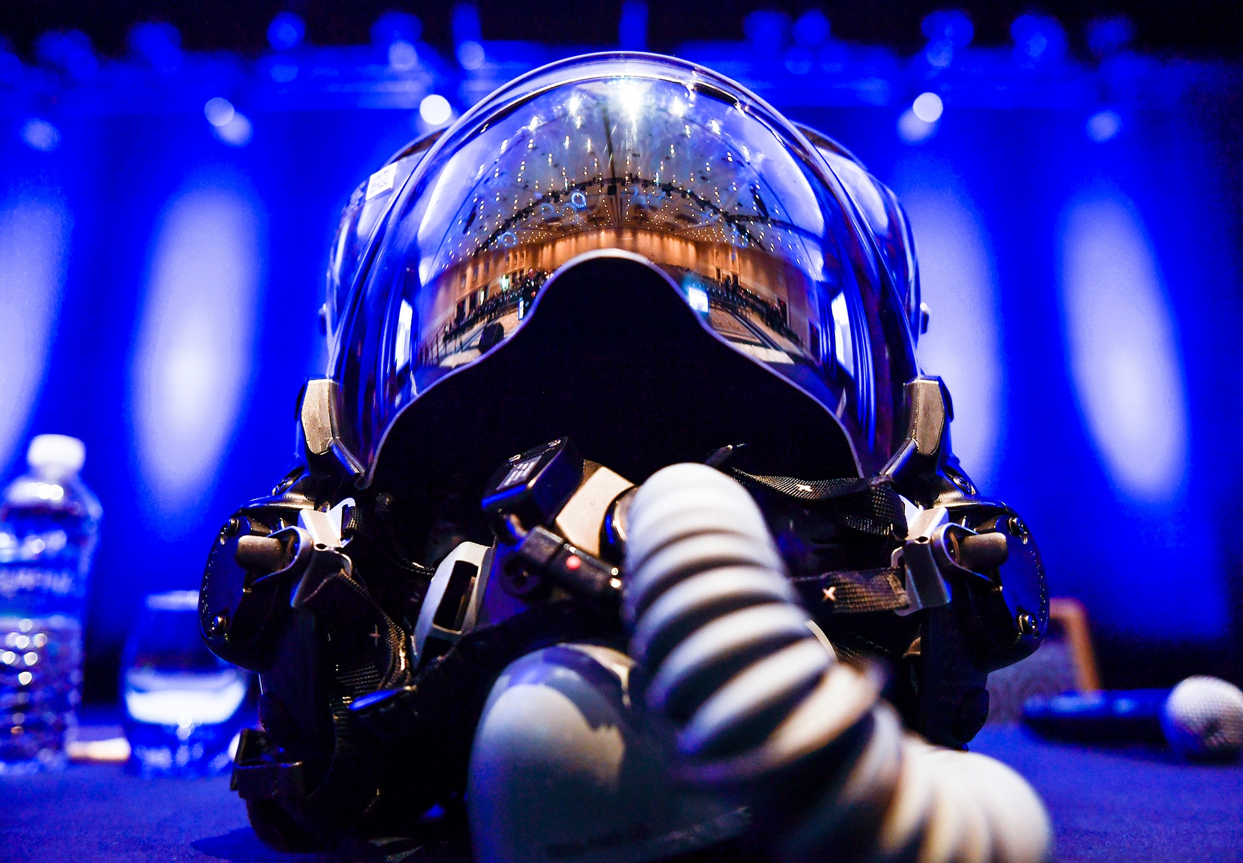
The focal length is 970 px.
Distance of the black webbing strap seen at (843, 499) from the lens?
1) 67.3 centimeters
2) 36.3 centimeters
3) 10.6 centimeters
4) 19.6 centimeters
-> 2
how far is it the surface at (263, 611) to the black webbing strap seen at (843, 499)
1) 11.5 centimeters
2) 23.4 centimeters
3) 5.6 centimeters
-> 2
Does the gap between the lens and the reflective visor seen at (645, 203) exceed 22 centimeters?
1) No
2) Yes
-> 2
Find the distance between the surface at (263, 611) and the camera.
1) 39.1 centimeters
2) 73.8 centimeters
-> 1
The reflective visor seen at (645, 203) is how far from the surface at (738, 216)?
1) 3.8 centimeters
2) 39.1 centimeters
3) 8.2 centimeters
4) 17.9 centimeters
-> 1
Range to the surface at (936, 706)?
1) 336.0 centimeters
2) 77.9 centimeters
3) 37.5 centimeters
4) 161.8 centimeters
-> 3
